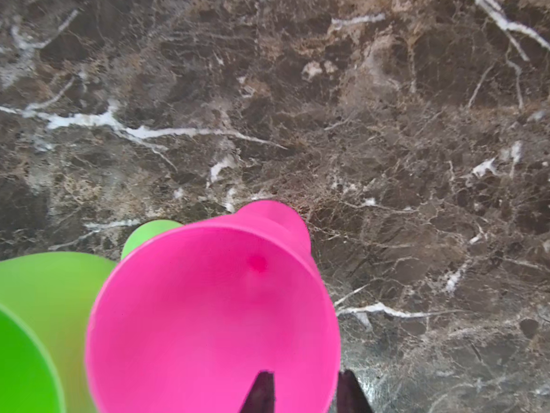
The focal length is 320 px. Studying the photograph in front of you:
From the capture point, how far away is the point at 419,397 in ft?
0.88

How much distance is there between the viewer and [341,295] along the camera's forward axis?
267 millimetres

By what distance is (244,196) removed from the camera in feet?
0.88

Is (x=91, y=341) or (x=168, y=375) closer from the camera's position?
(x=91, y=341)

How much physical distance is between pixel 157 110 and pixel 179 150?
0.03 meters

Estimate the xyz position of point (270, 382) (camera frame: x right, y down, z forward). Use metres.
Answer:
(-0.001, 0.046, 0.089)

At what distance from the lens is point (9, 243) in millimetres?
293

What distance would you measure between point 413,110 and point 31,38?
1.029 ft

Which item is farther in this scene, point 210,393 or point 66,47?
point 66,47

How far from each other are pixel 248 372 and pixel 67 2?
0.30 m

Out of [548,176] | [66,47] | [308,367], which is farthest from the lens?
[66,47]

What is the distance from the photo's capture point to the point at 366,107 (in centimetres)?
25.2

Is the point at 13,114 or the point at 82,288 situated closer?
the point at 82,288

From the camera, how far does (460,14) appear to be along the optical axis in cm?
23.8

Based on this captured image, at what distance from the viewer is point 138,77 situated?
0.27 m

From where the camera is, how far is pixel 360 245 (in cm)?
26.2

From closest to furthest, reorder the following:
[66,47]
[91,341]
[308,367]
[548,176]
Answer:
[91,341], [308,367], [548,176], [66,47]

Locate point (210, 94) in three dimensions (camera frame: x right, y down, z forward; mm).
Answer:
(-51, -85, 264)

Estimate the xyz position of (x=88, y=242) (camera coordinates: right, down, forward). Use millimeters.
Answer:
(-157, 29, 286)

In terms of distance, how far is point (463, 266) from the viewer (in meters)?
0.26

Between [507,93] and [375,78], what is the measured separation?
0.11 m

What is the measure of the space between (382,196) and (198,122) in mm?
163

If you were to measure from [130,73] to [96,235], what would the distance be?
0.13 meters
